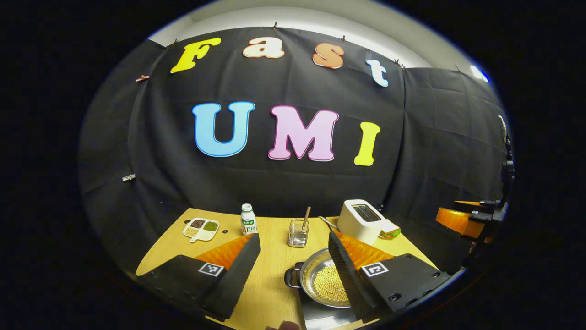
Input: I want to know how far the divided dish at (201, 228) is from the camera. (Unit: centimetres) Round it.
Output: 53 centimeters
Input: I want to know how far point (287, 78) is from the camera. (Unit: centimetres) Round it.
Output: 64 centimeters
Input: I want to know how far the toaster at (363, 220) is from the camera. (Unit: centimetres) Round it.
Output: 47 centimeters
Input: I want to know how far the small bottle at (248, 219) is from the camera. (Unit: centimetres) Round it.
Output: 50 centimeters
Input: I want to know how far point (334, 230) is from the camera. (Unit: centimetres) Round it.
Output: 64 centimeters
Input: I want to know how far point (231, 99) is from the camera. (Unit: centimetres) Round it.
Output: 64 centimeters
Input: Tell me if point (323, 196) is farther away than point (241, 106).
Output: Yes
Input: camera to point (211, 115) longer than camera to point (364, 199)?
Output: No
